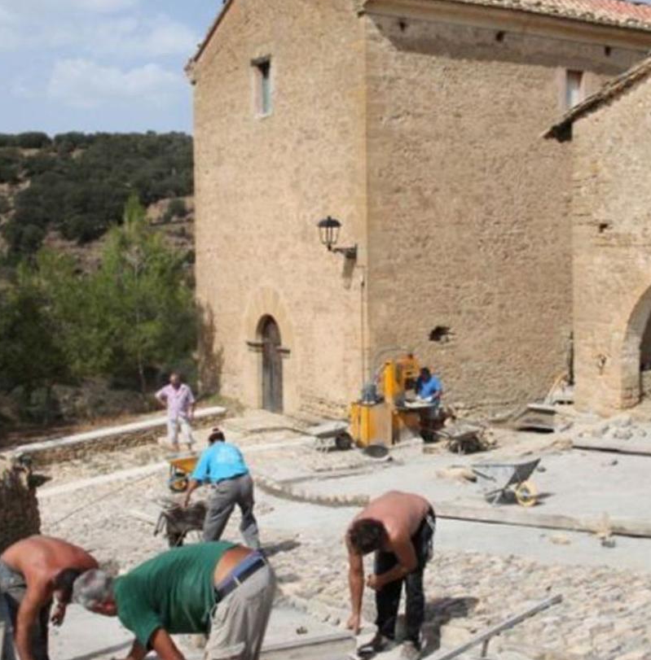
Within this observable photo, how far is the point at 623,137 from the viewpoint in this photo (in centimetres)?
1654

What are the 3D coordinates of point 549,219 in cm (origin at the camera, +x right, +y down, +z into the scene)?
(406, -201, 1973)

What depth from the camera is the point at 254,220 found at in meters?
21.4

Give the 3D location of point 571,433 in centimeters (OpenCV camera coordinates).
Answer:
(363, 153, 1611)

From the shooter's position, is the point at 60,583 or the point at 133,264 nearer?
the point at 60,583

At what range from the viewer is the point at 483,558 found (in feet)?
31.6

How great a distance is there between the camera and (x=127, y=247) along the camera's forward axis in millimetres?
28371

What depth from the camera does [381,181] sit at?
17.8 meters

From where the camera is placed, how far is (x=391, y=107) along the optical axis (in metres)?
17.8

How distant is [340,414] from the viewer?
18574 mm

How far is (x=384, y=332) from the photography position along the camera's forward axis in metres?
17.9

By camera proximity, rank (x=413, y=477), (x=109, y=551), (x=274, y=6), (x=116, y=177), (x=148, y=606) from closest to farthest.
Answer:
(x=148, y=606)
(x=109, y=551)
(x=413, y=477)
(x=274, y=6)
(x=116, y=177)

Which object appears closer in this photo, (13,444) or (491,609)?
(491,609)

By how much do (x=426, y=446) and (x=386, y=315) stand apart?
2443 mm

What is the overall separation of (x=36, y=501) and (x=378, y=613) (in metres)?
5.23

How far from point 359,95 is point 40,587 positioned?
12.8m

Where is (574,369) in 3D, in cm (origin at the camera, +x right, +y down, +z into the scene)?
(424, 67, 1859)

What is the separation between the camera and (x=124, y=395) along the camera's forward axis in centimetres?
2826

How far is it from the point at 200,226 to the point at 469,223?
7.04 metres

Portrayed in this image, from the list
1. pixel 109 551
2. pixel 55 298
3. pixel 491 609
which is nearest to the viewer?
pixel 491 609

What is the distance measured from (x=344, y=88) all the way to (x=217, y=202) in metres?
5.48

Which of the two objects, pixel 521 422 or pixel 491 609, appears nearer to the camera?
pixel 491 609

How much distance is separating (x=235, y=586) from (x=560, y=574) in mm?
4009
